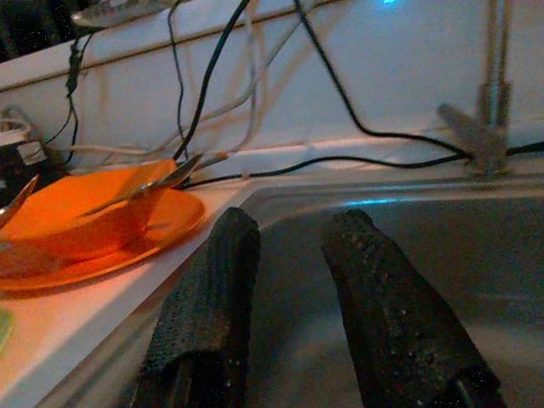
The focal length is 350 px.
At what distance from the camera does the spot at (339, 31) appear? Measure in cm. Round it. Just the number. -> 36
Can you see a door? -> no
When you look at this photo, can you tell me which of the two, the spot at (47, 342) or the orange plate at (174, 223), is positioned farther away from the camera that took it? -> orange plate at (174, 223)
